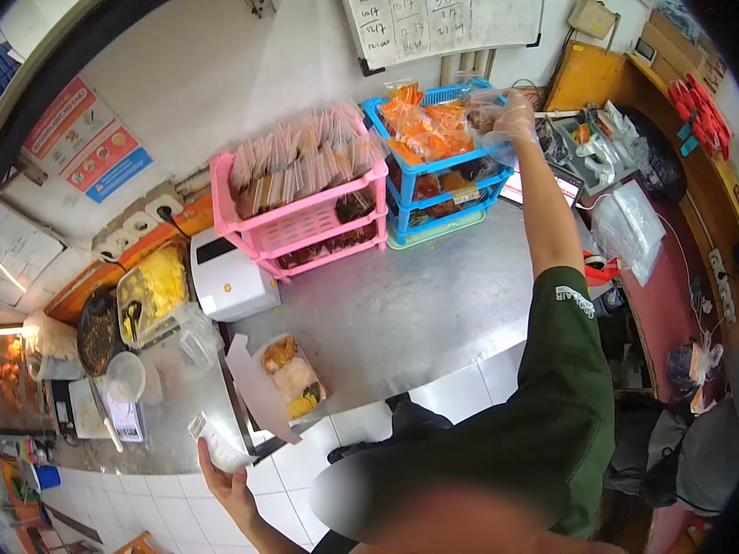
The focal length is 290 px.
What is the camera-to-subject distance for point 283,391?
64.3 centimetres

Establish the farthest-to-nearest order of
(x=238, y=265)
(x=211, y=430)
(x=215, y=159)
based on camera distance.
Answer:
(x=238, y=265), (x=215, y=159), (x=211, y=430)

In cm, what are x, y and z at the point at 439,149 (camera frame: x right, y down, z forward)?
(12.8, -22.8, 46.3)

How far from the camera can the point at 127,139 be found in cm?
35.0

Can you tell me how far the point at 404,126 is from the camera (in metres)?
0.46

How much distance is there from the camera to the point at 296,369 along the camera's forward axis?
63.1cm

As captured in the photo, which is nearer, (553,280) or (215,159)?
(553,280)

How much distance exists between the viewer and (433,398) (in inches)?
90.23

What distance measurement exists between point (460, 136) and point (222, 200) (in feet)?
1.57

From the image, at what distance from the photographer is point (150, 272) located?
61.1cm

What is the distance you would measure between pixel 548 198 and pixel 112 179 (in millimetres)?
822

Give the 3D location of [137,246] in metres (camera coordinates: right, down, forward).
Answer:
(-0.730, -0.102, 0.677)

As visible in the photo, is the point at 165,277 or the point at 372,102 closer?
the point at 372,102

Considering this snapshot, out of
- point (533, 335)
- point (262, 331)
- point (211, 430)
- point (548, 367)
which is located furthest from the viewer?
point (262, 331)

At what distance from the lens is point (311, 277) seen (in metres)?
0.76

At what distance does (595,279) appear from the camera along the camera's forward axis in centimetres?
64.9

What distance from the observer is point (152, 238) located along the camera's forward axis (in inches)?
26.39

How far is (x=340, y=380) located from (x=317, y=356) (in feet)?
0.28

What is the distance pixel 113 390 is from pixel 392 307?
89.3 centimetres

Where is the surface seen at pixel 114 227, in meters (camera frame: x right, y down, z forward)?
(-0.638, -0.133, 0.492)

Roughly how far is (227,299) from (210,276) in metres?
0.07

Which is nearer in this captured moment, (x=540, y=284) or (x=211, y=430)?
(x=540, y=284)

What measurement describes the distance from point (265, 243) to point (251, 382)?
320mm
